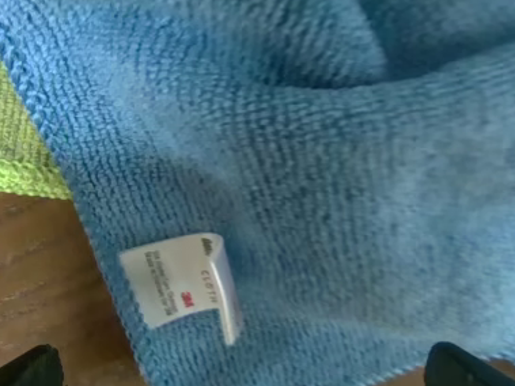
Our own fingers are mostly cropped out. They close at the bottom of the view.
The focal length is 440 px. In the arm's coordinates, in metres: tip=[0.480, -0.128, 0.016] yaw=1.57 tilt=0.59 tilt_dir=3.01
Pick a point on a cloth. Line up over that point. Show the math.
Cloth: at (402, 125)
Where the gripper would land: (232, 368)
Error right in the picture ≈ 0.028 m
Error up in the picture ≈ 0.049 m
Picture right, in the arm's axes = (cos(yaw), sin(yaw)) = (cos(1.57), sin(1.57)) = (0.001, 1.000)
Picture up, in the arm's axes = (-sin(yaw), cos(yaw)) = (-1.000, 0.001)
Move = error right · picture right + error up · picture up = 0.028 · (0.001, 1.000) + 0.049 · (-1.000, 0.001) = (-0.049, 0.028) m
New position = tip + move = (0.480, -0.128) + (-0.049, 0.028) = (0.431, -0.100) m
Distance to move = √((-0.049)² + 0.028²) = 0.056 m
Lined up before the move (within 0.02 m)? 0.056 ≥ 0.02, so no
